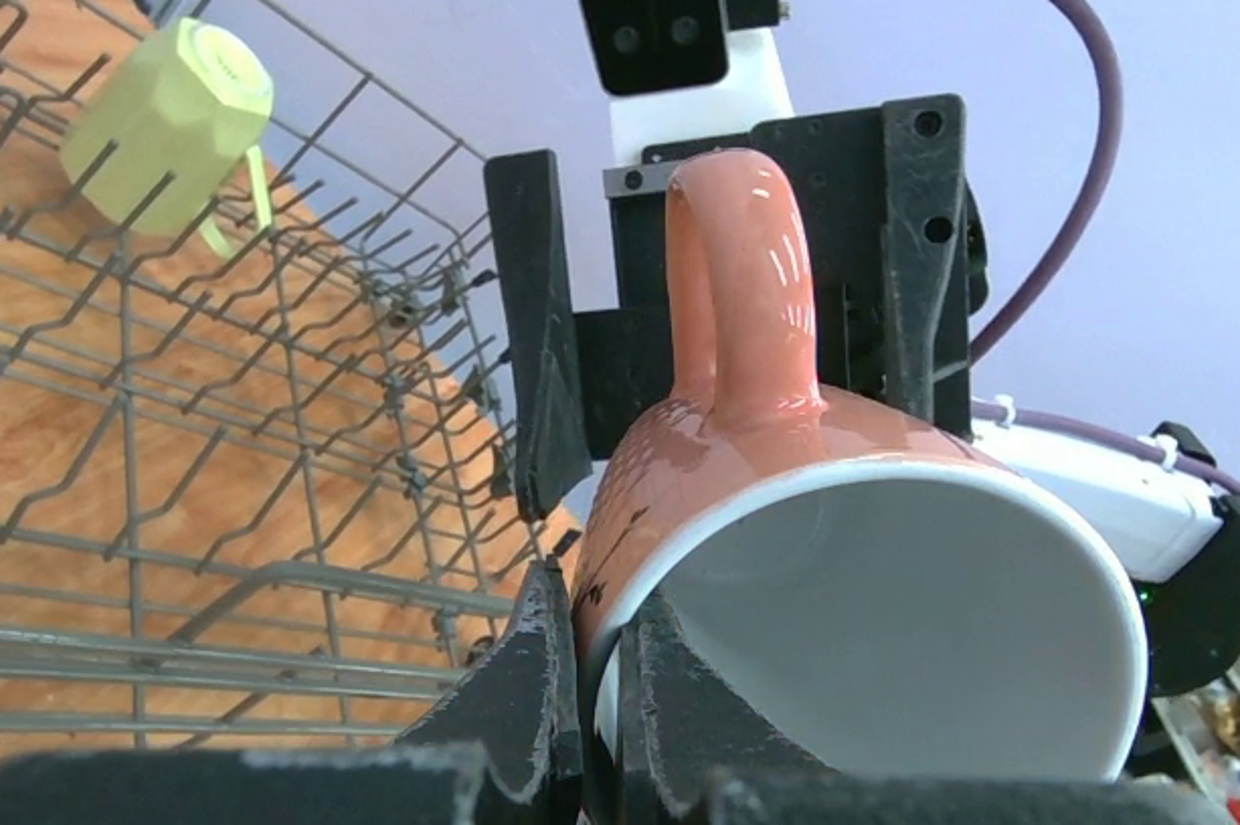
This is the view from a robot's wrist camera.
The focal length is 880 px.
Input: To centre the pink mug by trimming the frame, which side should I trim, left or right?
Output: Left
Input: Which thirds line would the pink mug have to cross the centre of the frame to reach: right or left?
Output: Left
